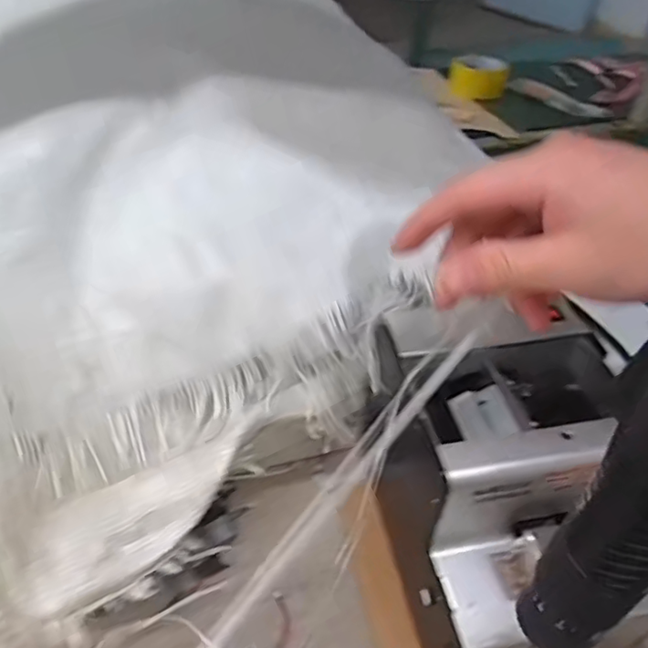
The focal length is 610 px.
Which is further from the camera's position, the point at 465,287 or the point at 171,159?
the point at 171,159

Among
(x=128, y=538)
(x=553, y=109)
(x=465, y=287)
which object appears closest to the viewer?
(x=465, y=287)

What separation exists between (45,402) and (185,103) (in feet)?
0.724

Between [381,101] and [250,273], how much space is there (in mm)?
193

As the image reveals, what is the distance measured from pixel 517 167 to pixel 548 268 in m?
0.046

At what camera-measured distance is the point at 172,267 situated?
0.401m

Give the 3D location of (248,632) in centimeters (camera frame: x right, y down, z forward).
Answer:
(-4.7, 19.1, 37.6)

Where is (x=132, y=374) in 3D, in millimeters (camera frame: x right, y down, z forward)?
(-126, 33, 398)

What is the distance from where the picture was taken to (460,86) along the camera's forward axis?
1.010 m

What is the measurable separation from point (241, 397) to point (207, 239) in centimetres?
10.7

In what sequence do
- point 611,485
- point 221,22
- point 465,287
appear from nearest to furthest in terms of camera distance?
1. point 611,485
2. point 465,287
3. point 221,22

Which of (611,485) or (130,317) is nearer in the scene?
(611,485)

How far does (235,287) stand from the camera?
397 millimetres

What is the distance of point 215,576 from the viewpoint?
1.327 feet

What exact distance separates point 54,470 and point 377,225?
236 millimetres

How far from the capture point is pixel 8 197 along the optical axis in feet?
1.230

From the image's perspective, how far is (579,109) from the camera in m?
0.934

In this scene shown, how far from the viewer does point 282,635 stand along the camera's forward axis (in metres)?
0.379

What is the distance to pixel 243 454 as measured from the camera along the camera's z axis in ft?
1.191

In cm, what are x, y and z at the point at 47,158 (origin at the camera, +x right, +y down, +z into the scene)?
(-17.6, -10.6, 38.6)

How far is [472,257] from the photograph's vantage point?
10.13 inches

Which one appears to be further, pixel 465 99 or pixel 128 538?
pixel 465 99

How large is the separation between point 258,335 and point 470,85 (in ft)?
2.533
